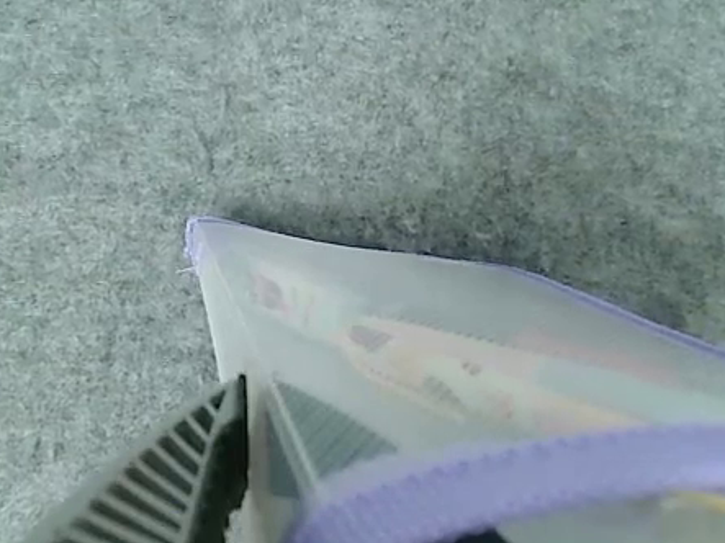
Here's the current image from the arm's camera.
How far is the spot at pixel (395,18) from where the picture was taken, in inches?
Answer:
Maybe 13 in.
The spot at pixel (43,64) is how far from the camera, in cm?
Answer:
Close to 30 cm.
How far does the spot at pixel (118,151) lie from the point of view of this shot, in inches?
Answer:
12 in or so.
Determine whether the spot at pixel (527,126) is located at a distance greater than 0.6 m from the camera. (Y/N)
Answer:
N
